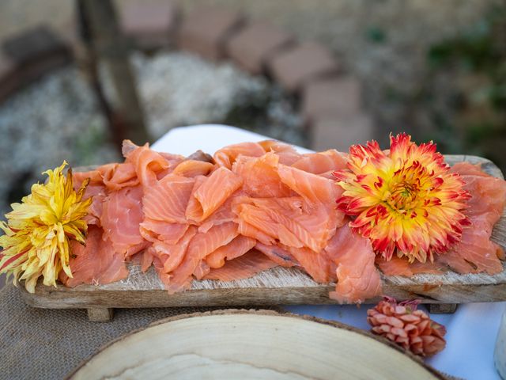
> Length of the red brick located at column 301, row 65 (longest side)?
Approx. 0.18 metres
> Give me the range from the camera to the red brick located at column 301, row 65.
Approx. 2.51 metres
